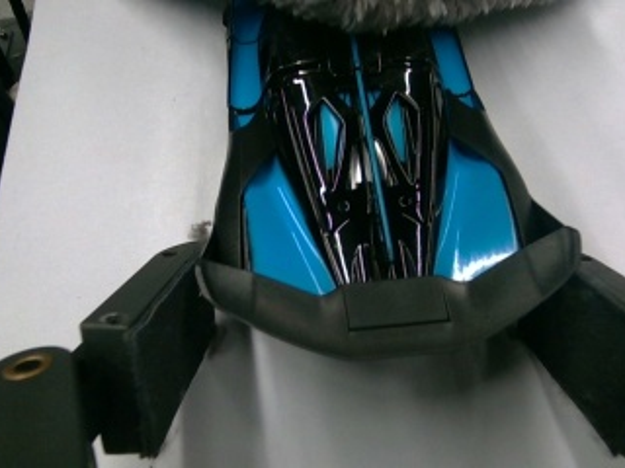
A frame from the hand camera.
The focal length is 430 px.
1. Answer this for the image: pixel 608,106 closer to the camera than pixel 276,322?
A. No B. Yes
A.
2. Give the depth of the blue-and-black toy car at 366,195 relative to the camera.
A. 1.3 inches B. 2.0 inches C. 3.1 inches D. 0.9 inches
C.
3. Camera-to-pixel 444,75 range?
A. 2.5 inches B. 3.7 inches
B.
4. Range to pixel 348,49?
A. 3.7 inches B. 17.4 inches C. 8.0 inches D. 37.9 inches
A.
